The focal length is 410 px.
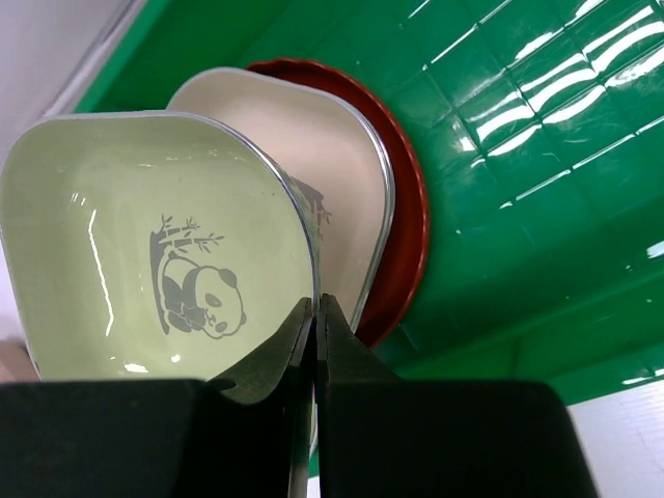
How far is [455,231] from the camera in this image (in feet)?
0.672

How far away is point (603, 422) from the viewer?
190 mm

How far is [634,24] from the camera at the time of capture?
0.159 m

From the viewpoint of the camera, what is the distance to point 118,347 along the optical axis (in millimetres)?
197

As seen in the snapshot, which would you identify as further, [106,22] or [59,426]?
[106,22]

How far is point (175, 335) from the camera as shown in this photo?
18.7 cm

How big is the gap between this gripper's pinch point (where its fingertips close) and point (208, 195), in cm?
6.3

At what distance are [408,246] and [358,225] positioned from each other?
28mm

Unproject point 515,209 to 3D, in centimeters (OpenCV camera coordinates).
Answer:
(8.4, -2.0, 19.1)

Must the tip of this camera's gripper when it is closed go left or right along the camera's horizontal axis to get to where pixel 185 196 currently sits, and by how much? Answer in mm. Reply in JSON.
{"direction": "left", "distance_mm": 55}

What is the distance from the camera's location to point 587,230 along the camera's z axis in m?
0.178

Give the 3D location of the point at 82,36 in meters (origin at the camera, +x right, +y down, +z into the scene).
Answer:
(-0.198, -0.170, 0.319)

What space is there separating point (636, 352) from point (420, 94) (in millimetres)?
142

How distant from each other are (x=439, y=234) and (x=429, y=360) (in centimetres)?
6.8

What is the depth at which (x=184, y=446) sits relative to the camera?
0.030 metres

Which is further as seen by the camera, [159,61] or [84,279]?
[159,61]

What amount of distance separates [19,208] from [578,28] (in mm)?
242

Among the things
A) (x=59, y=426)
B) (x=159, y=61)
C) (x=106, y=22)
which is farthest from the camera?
(x=106, y=22)

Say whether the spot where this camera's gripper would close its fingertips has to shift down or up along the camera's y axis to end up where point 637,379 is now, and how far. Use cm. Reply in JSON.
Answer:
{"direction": "down", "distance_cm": 2.2}

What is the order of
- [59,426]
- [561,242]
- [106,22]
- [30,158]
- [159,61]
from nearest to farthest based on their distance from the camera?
[59,426] → [30,158] → [561,242] → [159,61] → [106,22]

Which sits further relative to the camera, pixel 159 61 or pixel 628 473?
pixel 159 61

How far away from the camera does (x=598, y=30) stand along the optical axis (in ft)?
0.541

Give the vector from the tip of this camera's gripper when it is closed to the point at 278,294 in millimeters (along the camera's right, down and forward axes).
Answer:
(-17, -2, 16)

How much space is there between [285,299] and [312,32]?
151 mm

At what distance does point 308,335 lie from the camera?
4.09 inches

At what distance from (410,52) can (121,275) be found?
0.175 m

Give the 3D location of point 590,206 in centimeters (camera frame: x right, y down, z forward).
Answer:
(11.1, -1.9, 17.6)
